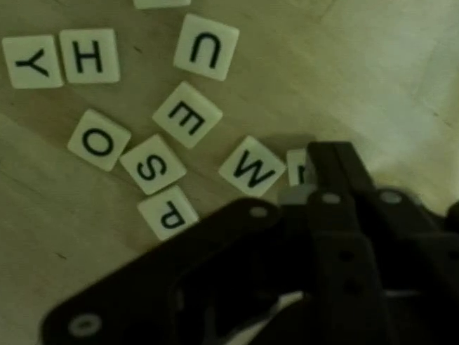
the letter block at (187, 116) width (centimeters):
2
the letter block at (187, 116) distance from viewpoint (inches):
7
